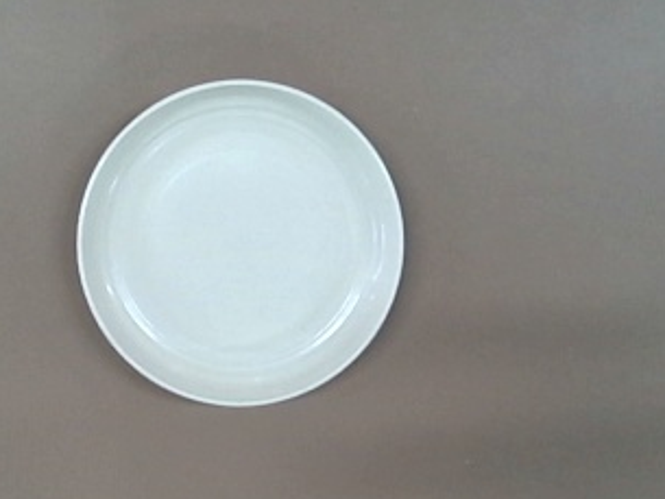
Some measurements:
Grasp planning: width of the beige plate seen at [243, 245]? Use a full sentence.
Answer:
To fit around the beige plate seen at [243, 245], the fingers should spread 19.9 cm.
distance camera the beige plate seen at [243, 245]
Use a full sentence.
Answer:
The estimated depth of the beige plate seen at [243, 245] from the camera is 53.2 cm.
